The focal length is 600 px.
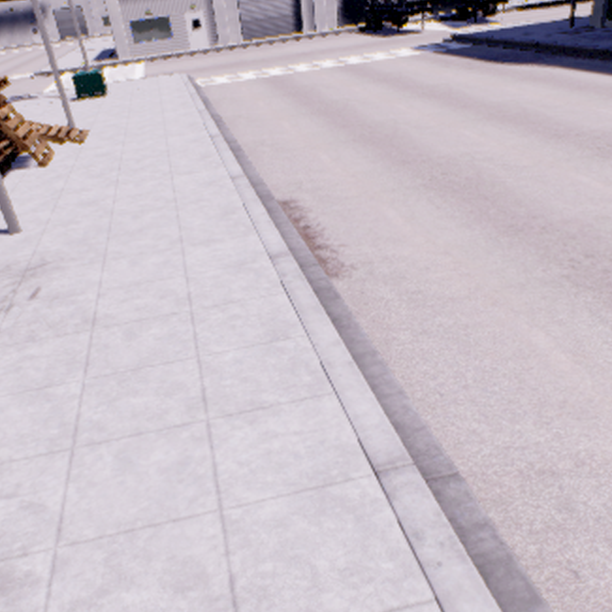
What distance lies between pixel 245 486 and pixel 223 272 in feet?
15.3

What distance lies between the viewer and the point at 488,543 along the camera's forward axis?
414 cm

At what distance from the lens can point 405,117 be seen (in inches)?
745

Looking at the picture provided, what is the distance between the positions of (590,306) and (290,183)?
7.90 meters

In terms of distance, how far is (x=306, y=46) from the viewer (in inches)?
1802

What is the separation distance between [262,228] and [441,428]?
5.72 meters

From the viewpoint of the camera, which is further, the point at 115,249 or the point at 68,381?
the point at 115,249

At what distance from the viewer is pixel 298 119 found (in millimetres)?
20622

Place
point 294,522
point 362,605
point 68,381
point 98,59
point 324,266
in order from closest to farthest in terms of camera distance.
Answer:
point 362,605
point 294,522
point 68,381
point 324,266
point 98,59

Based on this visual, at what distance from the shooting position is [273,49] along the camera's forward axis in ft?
151

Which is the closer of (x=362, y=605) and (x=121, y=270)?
(x=362, y=605)

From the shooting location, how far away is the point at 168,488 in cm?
475

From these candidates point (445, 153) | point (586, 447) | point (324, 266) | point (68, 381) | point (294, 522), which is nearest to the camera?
point (294, 522)

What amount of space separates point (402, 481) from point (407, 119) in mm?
15744

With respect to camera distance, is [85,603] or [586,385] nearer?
[85,603]

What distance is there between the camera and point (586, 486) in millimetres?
4646

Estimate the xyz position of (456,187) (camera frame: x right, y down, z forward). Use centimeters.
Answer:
(291, -219, 1221)

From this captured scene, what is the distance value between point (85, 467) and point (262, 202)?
8.19 meters

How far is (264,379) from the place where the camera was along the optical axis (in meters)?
6.11

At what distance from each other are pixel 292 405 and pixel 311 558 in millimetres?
1876

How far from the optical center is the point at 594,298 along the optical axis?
7508 mm

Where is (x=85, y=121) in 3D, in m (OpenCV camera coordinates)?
(-8.16, -6.59, 23.66)

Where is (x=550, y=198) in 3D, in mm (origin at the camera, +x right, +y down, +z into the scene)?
(4271, -1784, 11009)
